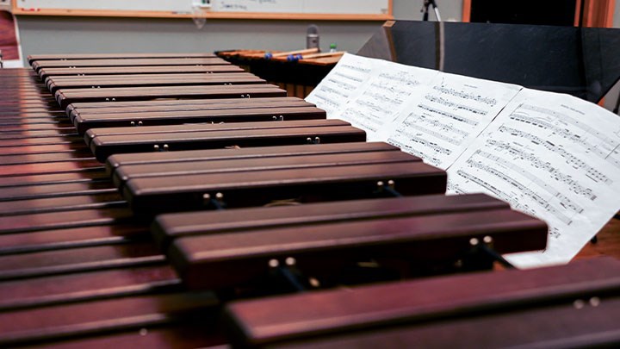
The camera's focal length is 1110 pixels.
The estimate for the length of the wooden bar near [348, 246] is 0.4 meters.
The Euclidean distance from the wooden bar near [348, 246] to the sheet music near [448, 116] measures 0.7 meters.
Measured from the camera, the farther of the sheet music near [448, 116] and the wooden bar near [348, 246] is the sheet music.
